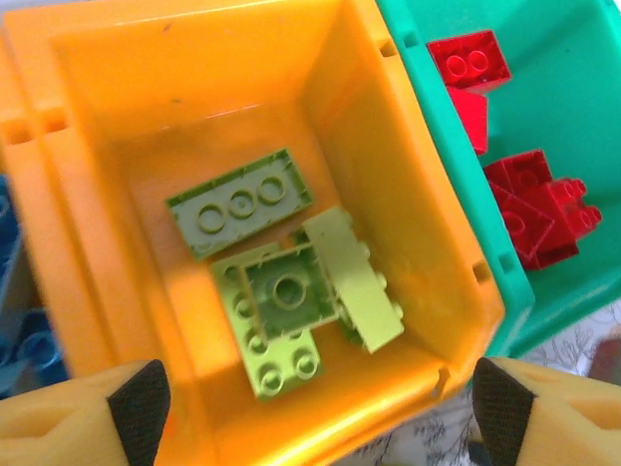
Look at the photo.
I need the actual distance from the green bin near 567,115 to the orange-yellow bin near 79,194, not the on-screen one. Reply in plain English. The actual distance between the green bin near 567,115 and the orange-yellow bin near 79,194 is close to 23.1 centimeters.
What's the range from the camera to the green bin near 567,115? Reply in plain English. Looking through the camera, the green bin near 567,115 is about 20.6 centimeters away.
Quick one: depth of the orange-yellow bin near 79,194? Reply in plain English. The depth of the orange-yellow bin near 79,194 is 10.7 centimeters.
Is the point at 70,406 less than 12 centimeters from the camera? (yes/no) Yes
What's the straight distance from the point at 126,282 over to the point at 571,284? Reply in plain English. The distance from the point at 126,282 to the point at 571,284 is 20.1 centimeters.
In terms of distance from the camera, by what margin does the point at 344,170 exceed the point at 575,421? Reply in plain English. Behind the point at 575,421, at a greater camera distance, sits the point at 344,170, by 13.4 centimeters.
